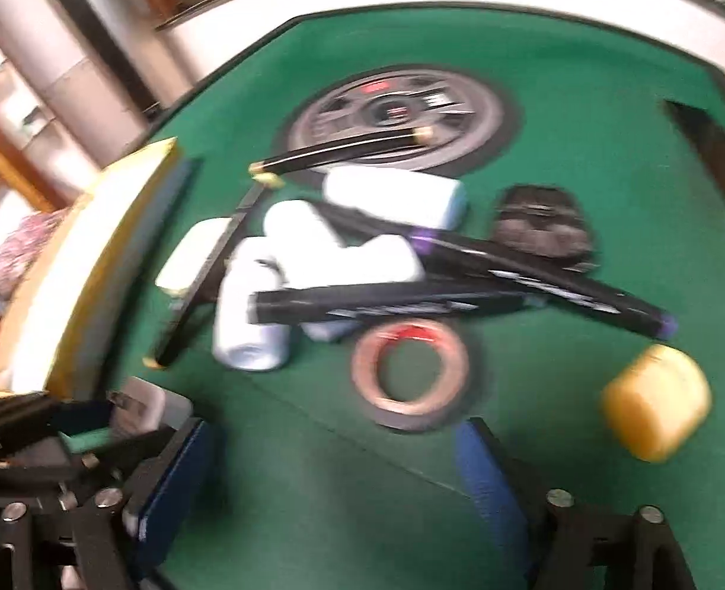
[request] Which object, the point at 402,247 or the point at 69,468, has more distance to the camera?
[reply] The point at 402,247
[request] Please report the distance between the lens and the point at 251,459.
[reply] Approximately 16.7 cm
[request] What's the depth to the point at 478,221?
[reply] Approximately 21.2 cm
